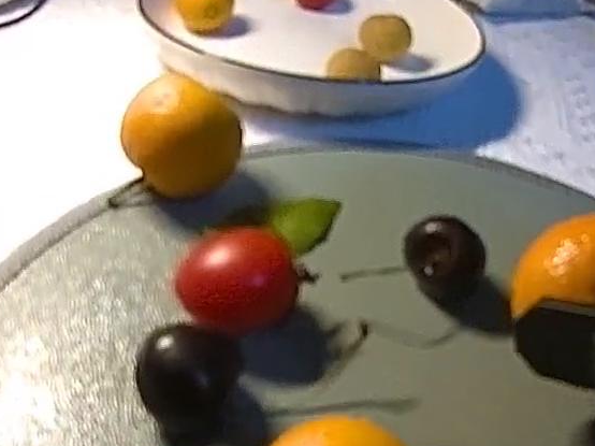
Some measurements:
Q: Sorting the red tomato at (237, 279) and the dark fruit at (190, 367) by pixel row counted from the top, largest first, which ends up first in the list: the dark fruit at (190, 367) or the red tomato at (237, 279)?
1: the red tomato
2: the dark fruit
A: 2
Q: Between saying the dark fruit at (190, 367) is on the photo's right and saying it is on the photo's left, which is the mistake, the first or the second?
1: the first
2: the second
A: 1
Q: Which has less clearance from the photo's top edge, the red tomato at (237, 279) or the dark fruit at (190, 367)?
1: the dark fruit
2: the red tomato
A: 2
